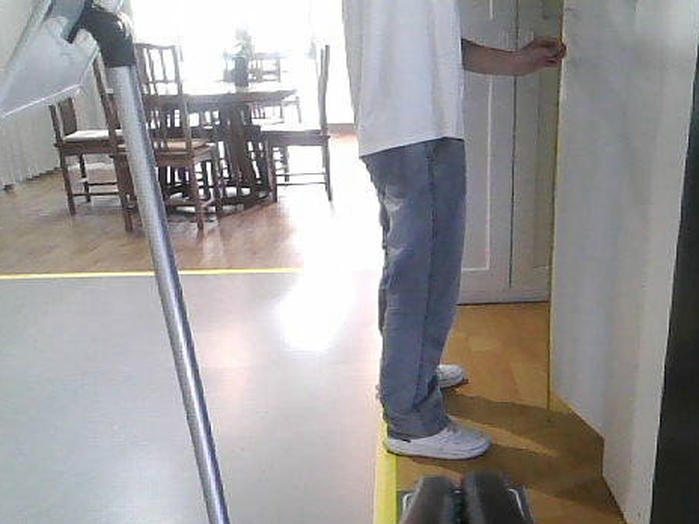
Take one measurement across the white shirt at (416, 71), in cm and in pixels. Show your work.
True size ≈ 25.0 cm
Edges: (350, 78), (461, 67)
Size in the image = √((461 - 350)² + (78 - 67)²) = 112 px
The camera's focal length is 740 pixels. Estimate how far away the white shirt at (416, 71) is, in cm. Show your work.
Depth = focal length · true size / size in the image = 740 · 25.0 / 112 = 165.2 cm
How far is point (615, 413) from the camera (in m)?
1.751
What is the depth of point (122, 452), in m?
2.023
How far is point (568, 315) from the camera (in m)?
1.964
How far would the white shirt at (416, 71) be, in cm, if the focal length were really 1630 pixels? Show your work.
Depth = focal length · true size / size in the image = 1630 · 25.0 / 112 = 363.8 cm
